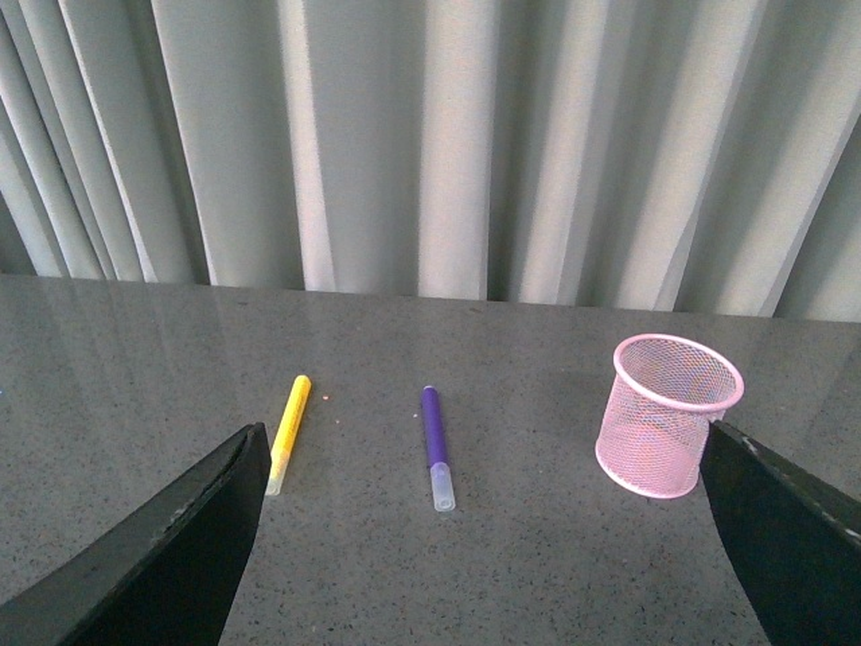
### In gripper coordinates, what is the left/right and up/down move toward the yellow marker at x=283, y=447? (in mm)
The gripper should go 125 millimeters to the left and 224 millimeters down.

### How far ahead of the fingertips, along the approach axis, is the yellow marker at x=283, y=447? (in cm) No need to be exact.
25 centimeters or so.

